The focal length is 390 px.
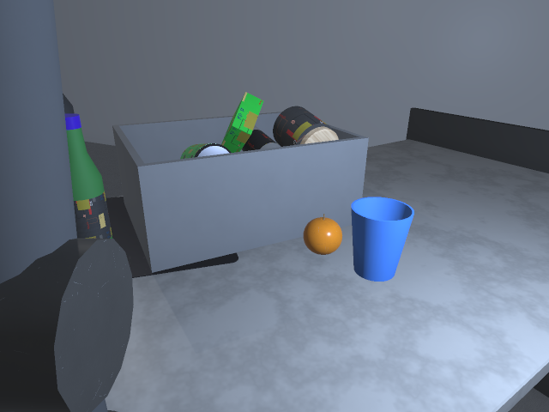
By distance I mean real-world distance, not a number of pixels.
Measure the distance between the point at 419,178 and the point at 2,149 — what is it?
0.985 m

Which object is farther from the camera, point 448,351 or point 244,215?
point 244,215

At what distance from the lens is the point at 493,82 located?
2419 millimetres

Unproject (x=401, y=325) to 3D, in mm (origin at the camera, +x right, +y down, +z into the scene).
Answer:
(162, 152, 494)

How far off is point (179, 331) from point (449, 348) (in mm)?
325

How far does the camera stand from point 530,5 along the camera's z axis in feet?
7.263

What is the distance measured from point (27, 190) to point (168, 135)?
2.152 feet

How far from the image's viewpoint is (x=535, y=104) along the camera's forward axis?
2.372 m

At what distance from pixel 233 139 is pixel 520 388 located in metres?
0.576

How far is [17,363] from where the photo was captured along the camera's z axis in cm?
17.8

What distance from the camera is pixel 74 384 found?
0.195 metres

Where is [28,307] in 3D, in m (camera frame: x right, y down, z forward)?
(-0.115, 0.047, 0.181)

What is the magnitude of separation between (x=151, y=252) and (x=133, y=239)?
12.7cm

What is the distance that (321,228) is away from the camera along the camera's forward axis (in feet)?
2.048

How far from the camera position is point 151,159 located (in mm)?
822

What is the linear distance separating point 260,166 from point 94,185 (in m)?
0.247

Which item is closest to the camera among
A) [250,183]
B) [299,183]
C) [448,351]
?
[448,351]

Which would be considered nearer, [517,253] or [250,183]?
[250,183]

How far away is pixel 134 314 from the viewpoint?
20.03 inches

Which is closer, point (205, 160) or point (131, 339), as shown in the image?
point (131, 339)

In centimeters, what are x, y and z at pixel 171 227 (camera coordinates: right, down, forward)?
(-15.5, 3.2, 58.4)

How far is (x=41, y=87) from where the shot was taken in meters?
0.190

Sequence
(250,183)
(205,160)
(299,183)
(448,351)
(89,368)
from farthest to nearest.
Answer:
1. (299,183)
2. (250,183)
3. (205,160)
4. (448,351)
5. (89,368)
